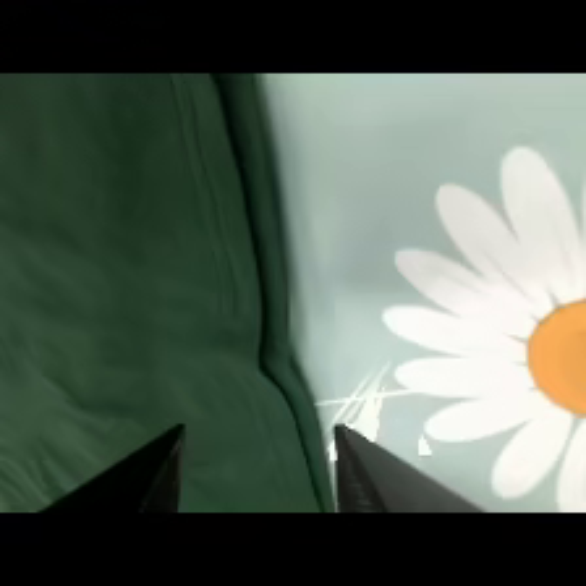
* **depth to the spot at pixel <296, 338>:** 229 mm
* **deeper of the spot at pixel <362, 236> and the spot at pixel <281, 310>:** The spot at pixel <281, 310>
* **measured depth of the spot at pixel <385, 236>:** 189 mm
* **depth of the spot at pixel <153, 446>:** 173 mm
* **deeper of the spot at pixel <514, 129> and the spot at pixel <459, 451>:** The spot at pixel <459, 451>
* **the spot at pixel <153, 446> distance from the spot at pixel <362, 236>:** 93 mm
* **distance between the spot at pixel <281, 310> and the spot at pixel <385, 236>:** 51 mm
